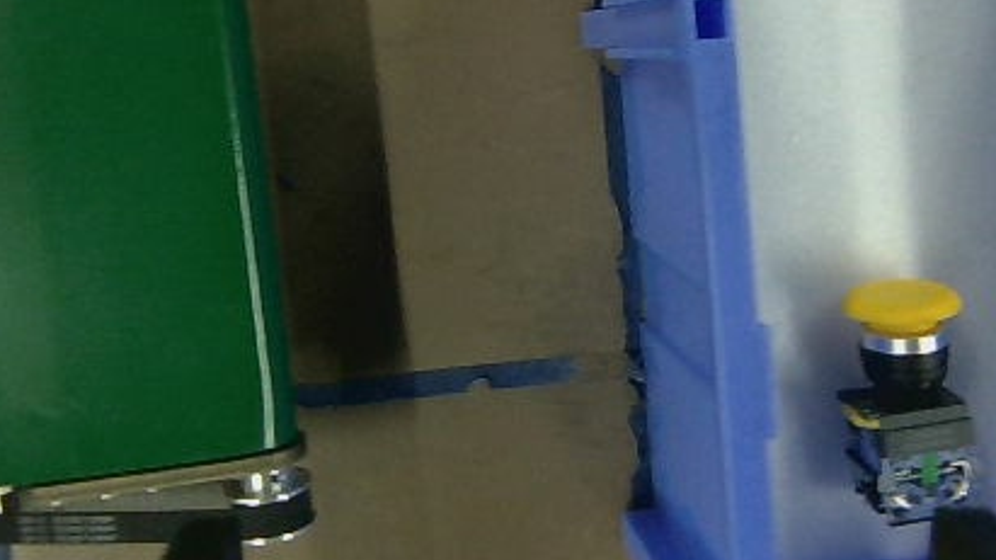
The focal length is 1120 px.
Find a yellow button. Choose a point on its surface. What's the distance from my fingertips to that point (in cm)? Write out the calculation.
Where the fingertips would meet: at (582, 547), depth ≈ 16.0 cm
Yellow button: at (897, 309), depth ≈ 38.5 cm
Forward = object depth − fingertip depth = 38.5 − 16.0 = 22.5 cm
Right of the fingertips ≈ 12.4 cm
Down from the fingertips ≈ 0.3 cm
Total distance = √(forward² + right² + down²) = √(22.5² + 12.4² + 0.3²) = 25.7 cm
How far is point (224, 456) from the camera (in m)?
0.336
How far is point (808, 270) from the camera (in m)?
0.414
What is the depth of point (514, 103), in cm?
40.8
